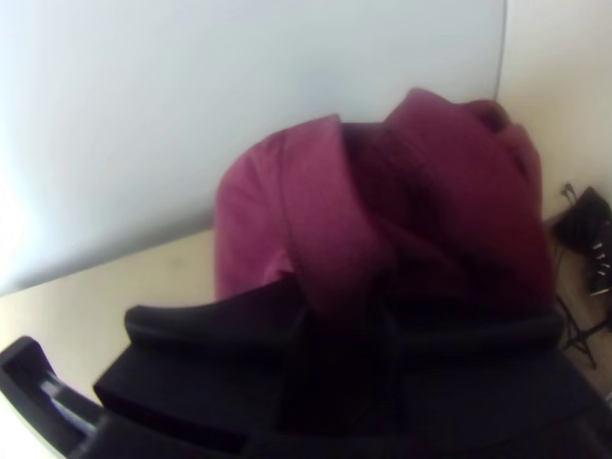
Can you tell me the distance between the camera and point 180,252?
0.398 metres

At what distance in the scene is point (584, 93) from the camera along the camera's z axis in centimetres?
44.6

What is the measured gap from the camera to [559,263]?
1.020 metres

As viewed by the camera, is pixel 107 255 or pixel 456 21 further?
pixel 107 255

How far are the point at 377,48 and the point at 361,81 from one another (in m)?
0.058

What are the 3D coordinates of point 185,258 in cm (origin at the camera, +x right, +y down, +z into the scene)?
(-17.1, 4.4, 38.9)

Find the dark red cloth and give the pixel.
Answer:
(447, 187)

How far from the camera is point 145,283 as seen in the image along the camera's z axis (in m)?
0.380

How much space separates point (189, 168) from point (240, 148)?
95mm

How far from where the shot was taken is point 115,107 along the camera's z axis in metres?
0.337

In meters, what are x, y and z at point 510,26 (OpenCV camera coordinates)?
(0.348, -0.349, 0.321)

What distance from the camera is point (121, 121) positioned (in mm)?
359

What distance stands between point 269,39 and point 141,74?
0.186 meters

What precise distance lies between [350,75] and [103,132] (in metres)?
0.399

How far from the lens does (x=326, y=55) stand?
0.352 m

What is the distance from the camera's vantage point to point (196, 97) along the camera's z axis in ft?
1.190

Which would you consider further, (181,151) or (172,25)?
(181,151)

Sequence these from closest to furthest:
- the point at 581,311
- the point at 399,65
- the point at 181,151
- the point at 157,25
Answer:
1. the point at 157,25
2. the point at 399,65
3. the point at 181,151
4. the point at 581,311
